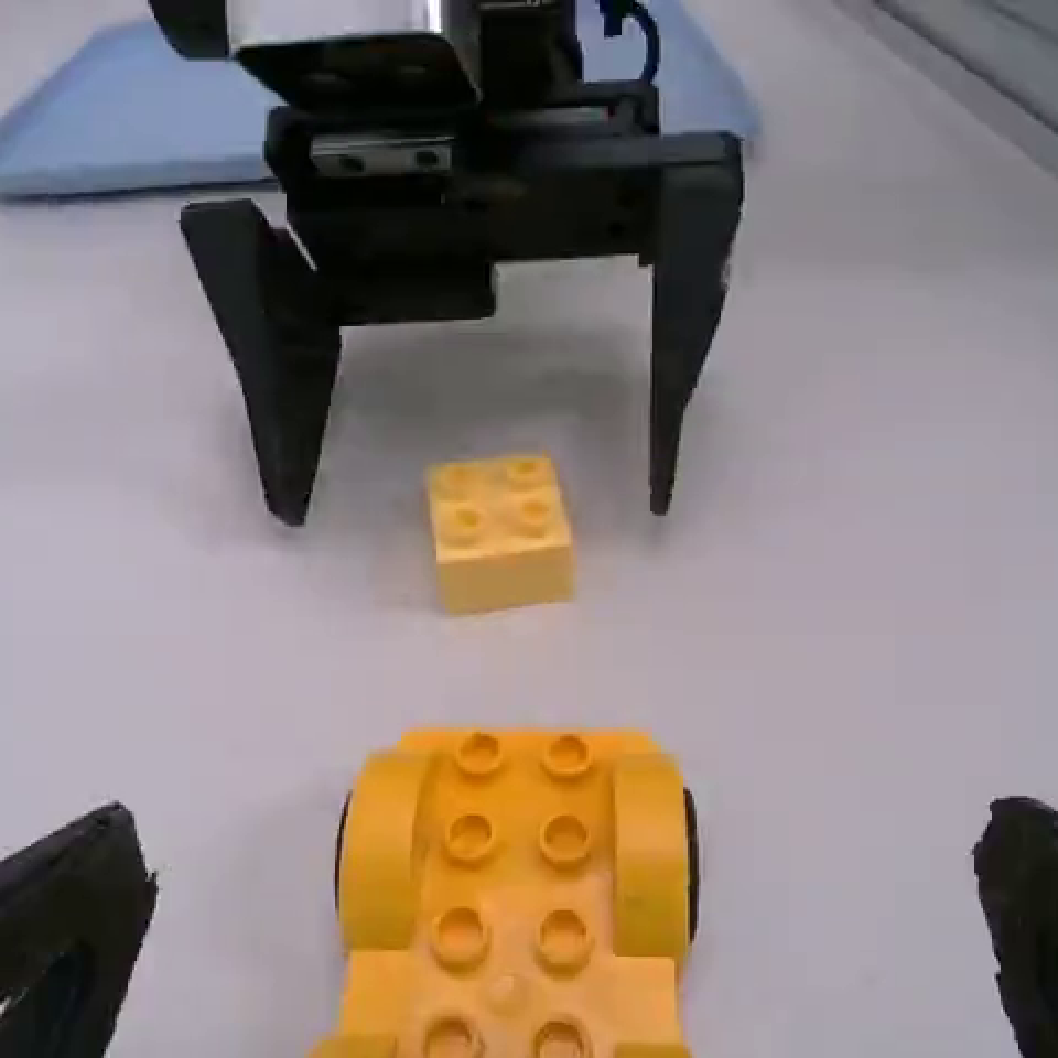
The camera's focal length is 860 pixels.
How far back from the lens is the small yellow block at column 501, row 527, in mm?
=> 208
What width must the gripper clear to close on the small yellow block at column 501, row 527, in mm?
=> 32
